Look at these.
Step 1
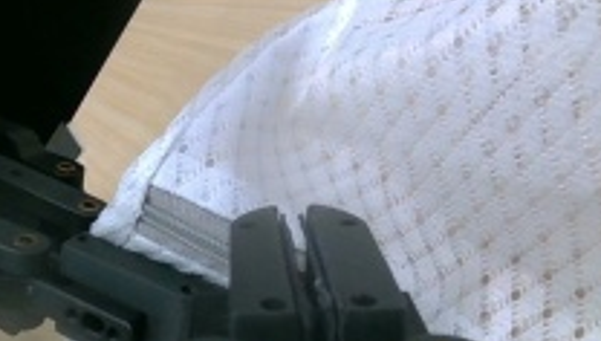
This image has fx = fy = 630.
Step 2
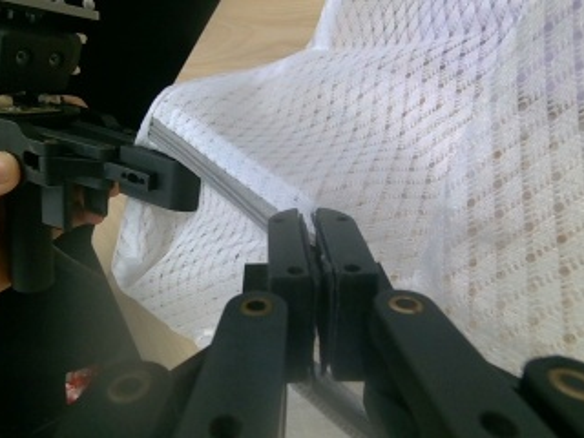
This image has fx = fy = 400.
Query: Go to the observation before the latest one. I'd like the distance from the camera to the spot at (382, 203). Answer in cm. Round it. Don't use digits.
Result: seventeen centimetres
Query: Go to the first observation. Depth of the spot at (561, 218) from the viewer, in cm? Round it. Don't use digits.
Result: fourteen centimetres
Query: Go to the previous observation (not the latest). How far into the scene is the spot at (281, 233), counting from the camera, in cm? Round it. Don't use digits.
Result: ten centimetres
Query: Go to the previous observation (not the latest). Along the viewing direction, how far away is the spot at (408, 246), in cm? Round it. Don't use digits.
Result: seventeen centimetres
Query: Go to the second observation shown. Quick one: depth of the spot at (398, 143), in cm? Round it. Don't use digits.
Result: seventeen centimetres
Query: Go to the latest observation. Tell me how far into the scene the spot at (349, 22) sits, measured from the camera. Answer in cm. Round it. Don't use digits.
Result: twenty-one centimetres
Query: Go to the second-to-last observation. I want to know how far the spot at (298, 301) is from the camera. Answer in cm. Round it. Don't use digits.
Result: eight centimetres
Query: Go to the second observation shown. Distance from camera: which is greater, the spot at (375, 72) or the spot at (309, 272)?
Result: the spot at (375, 72)
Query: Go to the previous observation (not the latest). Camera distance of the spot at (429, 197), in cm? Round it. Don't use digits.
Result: seventeen centimetres
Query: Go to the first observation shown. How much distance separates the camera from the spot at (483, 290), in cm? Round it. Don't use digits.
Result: fifteen centimetres
